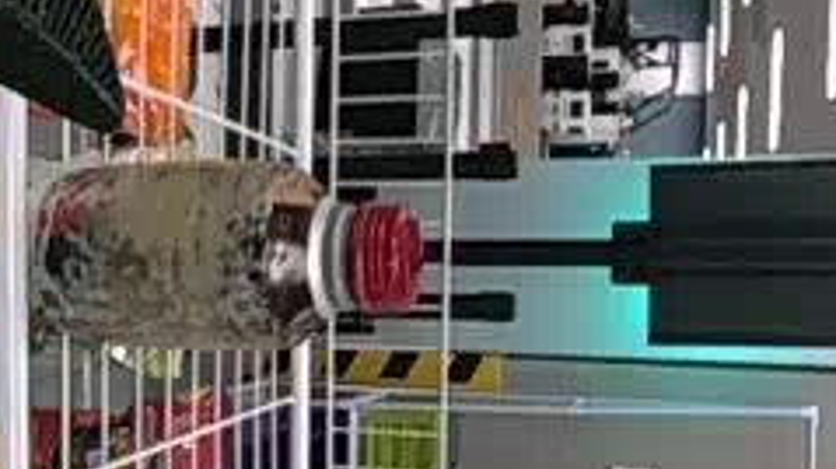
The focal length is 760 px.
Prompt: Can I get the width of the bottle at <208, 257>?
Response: 6.3 cm

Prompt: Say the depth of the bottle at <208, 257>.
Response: 24.2 cm

